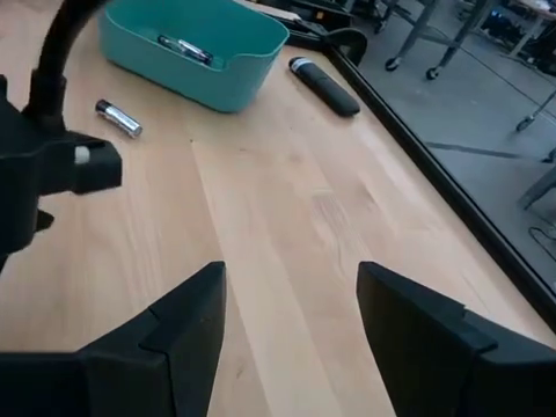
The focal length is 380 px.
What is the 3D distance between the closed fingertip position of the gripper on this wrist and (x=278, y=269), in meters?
0.186

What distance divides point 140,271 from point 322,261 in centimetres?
14.7

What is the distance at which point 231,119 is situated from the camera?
0.418 metres

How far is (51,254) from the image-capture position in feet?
0.759

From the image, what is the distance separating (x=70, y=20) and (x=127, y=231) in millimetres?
180

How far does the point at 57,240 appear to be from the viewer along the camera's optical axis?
0.786 ft

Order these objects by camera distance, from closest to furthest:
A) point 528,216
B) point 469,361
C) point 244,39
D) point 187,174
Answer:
point 469,361 → point 187,174 → point 244,39 → point 528,216

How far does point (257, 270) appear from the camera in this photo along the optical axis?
28.5 cm

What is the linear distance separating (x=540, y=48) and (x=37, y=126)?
617.4 cm

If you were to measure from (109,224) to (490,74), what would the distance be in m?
5.377

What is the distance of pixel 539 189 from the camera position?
8.211ft

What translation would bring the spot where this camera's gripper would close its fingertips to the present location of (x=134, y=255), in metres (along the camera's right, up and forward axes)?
(-0.104, -0.014, 0.145)

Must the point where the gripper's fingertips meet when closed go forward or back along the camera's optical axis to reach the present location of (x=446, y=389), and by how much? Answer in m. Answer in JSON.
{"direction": "back", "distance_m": 0.043}

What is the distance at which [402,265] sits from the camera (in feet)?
1.151

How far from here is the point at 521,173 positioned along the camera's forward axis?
9.533 feet

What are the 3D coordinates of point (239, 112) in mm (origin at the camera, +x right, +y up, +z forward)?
(-46, 111, 435)

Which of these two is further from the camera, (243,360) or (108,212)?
(108,212)

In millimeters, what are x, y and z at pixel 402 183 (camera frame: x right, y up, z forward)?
(148, 30, 458)

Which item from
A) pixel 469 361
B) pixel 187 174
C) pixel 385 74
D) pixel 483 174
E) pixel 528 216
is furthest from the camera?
pixel 385 74

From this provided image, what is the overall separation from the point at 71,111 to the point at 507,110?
4.459 meters

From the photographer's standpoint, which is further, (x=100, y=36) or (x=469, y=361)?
(x=100, y=36)

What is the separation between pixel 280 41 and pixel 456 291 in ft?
1.096

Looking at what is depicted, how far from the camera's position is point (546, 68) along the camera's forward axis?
489.4 centimetres

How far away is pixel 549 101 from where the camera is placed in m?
4.054

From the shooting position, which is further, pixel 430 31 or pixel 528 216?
pixel 430 31

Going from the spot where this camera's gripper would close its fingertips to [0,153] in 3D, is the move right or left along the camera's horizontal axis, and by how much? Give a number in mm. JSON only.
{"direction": "left", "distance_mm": 74}

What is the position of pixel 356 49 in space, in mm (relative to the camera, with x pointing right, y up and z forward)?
(145, 297, 708)
